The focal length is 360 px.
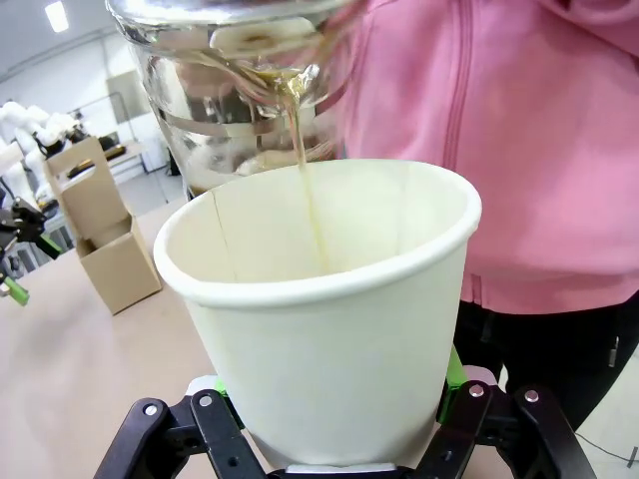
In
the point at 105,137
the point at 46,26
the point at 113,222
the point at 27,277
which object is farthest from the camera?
the point at 46,26

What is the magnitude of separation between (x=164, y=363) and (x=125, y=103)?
6.045m

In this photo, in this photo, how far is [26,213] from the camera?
0.374 meters

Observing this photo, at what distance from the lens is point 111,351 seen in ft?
1.204

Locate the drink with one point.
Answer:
[303, 169]

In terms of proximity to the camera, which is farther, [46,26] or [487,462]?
[46,26]

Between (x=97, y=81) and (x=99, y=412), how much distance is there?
6.079m

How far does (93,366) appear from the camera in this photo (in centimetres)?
34.7

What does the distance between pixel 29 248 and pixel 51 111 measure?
4319 mm

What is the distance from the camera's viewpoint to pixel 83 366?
1.144 feet

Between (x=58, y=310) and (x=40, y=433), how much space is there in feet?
0.869

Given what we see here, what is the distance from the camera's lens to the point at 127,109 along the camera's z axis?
5028 millimetres

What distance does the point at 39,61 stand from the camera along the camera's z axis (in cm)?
384.2

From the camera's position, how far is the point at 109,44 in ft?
14.569

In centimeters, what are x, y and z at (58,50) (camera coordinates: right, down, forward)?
(-407.4, -306.6, 397.2)

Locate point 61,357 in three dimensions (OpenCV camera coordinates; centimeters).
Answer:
(-33.5, 14.3, 37.0)

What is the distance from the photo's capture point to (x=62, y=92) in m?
4.279

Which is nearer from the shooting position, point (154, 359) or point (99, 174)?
point (154, 359)
